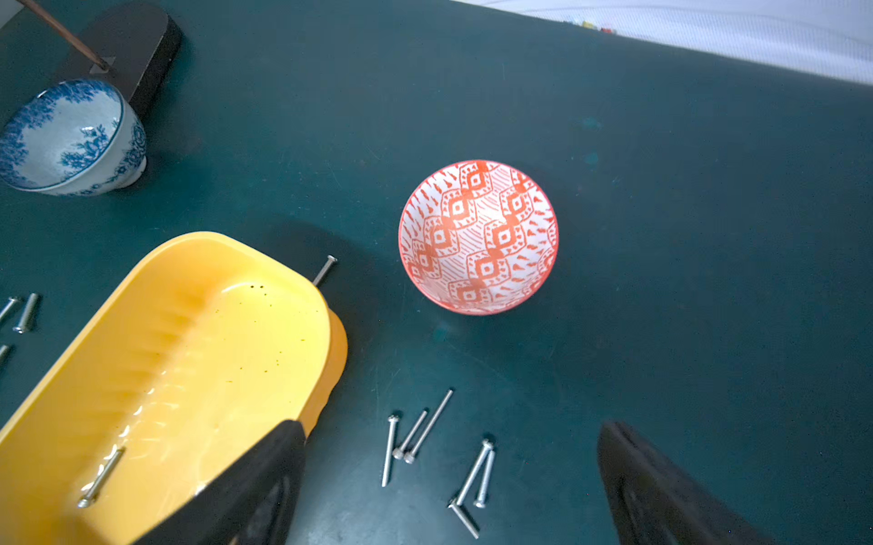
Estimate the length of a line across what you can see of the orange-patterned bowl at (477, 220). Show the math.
Actual span ≈ 11.8 cm
Opposite edges: (398, 237), (558, 237)
Span in pixels = 558 − 398 = 160 px
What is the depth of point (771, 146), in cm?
30.9
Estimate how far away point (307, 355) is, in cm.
25.9
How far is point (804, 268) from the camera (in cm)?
26.3
